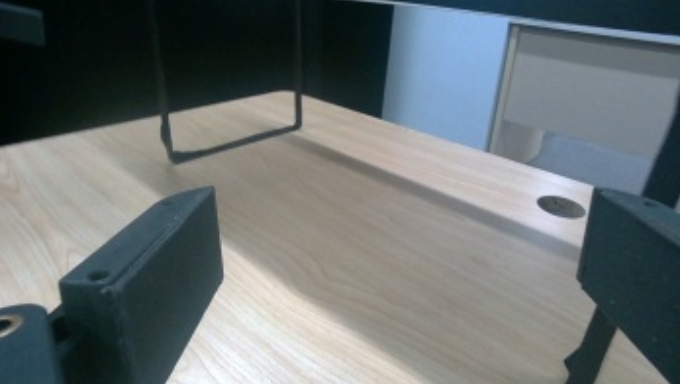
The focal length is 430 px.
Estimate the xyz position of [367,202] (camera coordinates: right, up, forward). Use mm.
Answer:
(36, -13, 547)

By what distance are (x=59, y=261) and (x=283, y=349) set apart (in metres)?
0.236

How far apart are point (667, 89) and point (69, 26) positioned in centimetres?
174.4

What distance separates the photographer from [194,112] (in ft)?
2.796

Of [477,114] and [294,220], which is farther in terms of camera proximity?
[477,114]

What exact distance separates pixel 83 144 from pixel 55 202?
0.199 m

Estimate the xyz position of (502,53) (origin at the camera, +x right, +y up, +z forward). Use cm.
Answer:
(69.0, 58.6, 175.0)

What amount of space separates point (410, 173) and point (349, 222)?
0.182m

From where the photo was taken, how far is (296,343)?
1.086 ft

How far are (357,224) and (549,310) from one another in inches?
8.63

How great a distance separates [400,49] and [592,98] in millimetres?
949

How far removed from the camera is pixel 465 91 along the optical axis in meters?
1.922

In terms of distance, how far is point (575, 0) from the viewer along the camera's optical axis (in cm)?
19.8

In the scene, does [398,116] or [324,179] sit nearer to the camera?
[324,179]

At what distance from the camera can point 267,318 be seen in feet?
1.162

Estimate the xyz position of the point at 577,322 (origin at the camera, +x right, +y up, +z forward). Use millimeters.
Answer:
(207, -113, 362)

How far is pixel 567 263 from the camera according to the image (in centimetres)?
44.4

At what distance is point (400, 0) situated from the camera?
0.266 metres

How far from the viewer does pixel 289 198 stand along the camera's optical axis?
54.8 cm

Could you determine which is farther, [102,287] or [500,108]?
[500,108]

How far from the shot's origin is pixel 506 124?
1.881 m

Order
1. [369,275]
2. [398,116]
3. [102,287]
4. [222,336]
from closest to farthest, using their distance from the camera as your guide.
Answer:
[102,287] < [222,336] < [369,275] < [398,116]

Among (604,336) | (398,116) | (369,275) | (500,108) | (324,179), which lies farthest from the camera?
(398,116)
